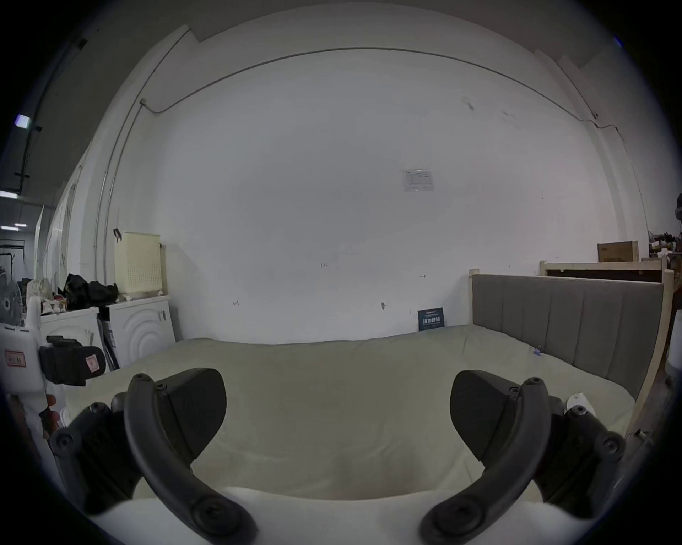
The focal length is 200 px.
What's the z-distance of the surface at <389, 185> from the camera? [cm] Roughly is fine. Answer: 121 cm
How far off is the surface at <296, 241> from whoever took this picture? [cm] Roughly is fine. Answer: 123 cm
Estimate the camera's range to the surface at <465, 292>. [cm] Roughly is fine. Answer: 119 cm
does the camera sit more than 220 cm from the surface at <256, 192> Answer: no
